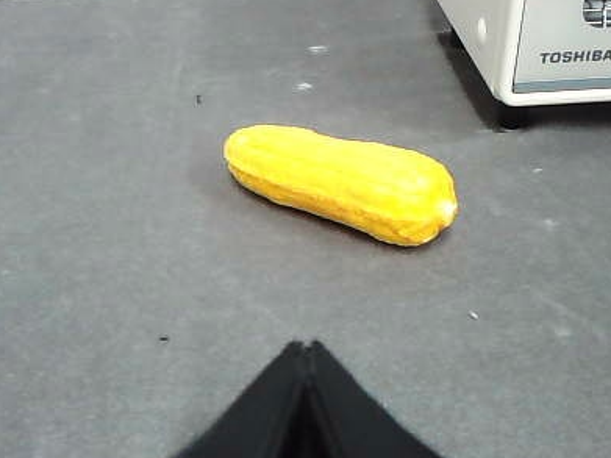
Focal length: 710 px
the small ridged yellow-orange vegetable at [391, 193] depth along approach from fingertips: 20.6 cm.
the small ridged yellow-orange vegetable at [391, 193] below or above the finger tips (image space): Above.
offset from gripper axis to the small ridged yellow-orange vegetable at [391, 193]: Right by 3.9 cm and down by 3.1 cm.
